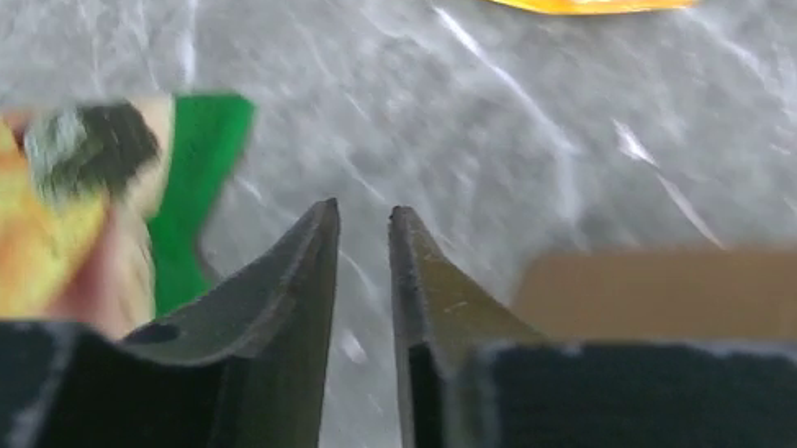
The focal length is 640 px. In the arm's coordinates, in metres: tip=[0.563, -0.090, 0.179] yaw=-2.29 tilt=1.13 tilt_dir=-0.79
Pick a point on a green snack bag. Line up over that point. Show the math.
Green snack bag: at (13, 215)
Spot straight below the gripper: (323, 260)
Error right in the picture ≈ -0.100 m
Error up in the picture ≈ 0.005 m
Picture right, in the arm's axes = (cos(yaw), sin(yaw)) = (cos(-2.29), sin(-2.29)) = (-0.659, -0.752)
Picture up, in the arm's axes = (-sin(yaw), cos(yaw)) = (0.752, -0.659)
Move = error right × picture right + error up × picture up = -0.100 × (-0.659, -0.752) + 0.005 × (0.752, -0.659) = (0.070, 0.072) m
Goal = tip + move = (0.563, -0.090) + (0.070, 0.072) = (0.633, -0.018) m
Distance to move = √(0.070² + 0.072²) = 0.100 m
Already lined up (within 0.02 m)? 0.100 ≥ 0.02, so no
